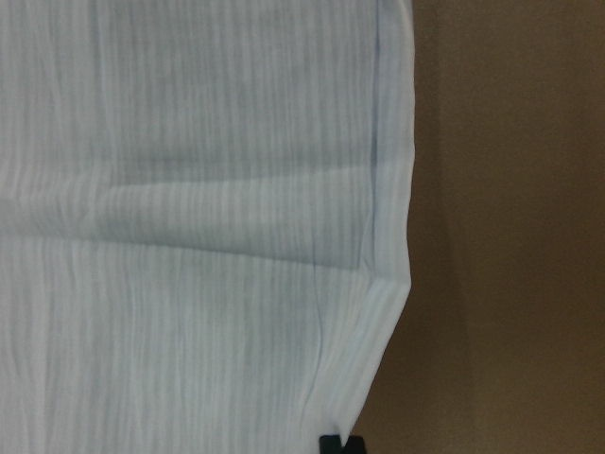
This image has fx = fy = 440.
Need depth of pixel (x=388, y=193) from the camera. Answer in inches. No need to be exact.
7
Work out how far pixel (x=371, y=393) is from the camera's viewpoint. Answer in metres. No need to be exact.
0.19
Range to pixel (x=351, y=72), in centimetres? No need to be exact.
18
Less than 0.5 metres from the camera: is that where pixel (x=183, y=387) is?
yes
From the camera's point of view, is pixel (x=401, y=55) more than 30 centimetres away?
no
